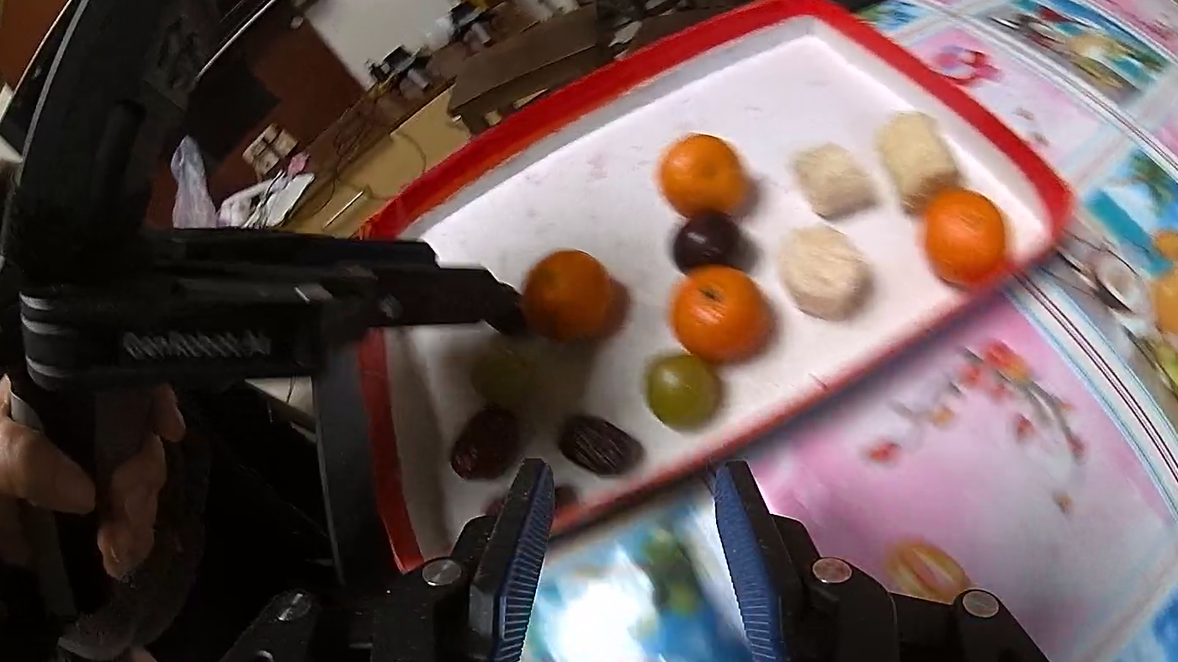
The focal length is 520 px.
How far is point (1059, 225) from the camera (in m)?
0.141
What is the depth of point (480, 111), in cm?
101.9
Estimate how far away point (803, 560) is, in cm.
8.2
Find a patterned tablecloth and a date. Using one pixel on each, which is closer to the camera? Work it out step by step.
Patterned tablecloth: at (1037, 478), depth ≈ 13.2 cm
Date: at (601, 444), depth ≈ 17.8 cm
Comparison: 13.2 < 17.8
Closer: patterned tablecloth
